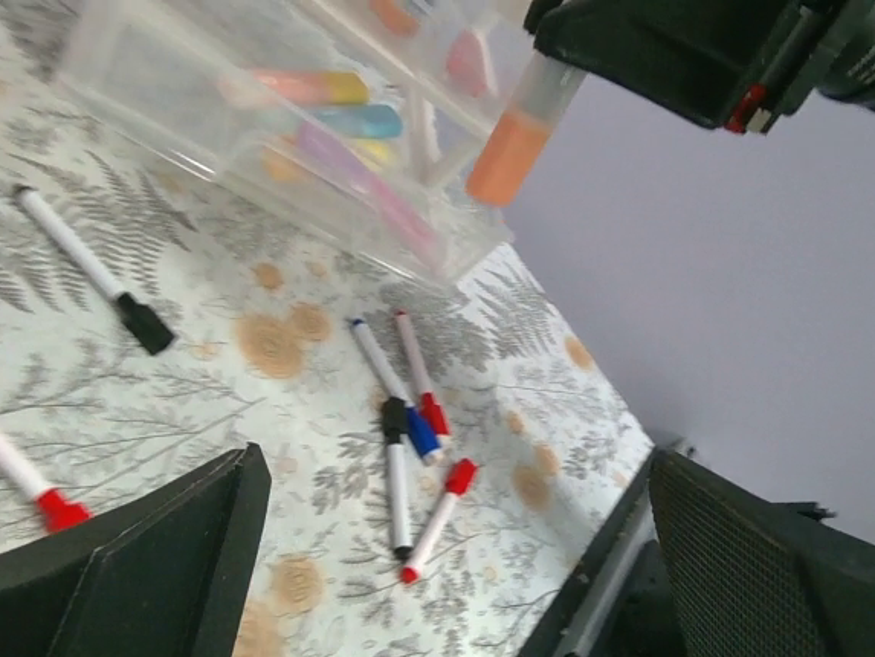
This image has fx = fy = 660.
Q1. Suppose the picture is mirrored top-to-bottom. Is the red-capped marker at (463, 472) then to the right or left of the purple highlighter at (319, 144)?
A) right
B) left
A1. A) right

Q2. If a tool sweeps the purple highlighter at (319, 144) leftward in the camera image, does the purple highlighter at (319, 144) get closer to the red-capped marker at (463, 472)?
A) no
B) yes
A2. A) no

